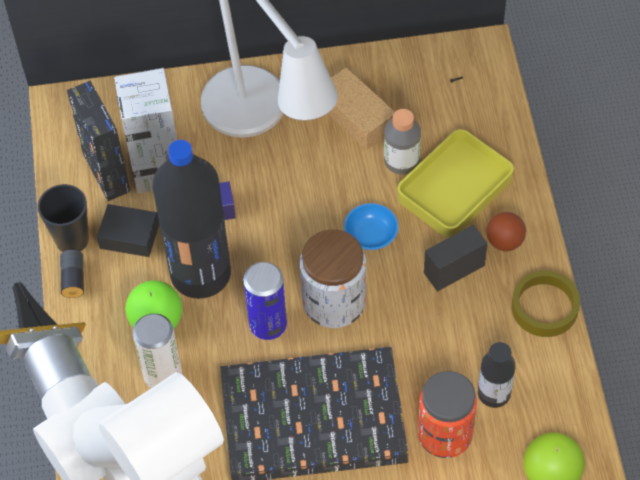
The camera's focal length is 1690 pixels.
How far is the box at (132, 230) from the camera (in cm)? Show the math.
Actual size ≈ 7.9 cm
Edge pixels: (100, 225), (155, 235)
Apparent size = √((155 - 100)² + (235 - 225)²) = 56 px
Distance = focal length · actual size / apparent size = 1690 · 7.9 / 56 = 238.4 cm
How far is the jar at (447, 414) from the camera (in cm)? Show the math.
Actual size ≈ 7.1 cm
Edge pixels: (419, 412), (474, 416)
Apparent size = √((474 - 419)² + (416 - 412)²) = 55 px
Distance = focal length · actual size / apparent size = 1690 · 7.1 / 55 = 218.2 cm
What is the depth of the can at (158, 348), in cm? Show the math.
Actual size ≈ 5.0 cm
Edge pixels: (138, 354), (175, 344)
Apparent size = √((175 - 138)² + (354 - 344)²) = 38 px
Distance = focal length · actual size / apparent size = 1690 · 5.0 / 38 = 222.4 cm
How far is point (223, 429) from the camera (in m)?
2.286
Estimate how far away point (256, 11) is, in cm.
260.9
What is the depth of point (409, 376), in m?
2.321
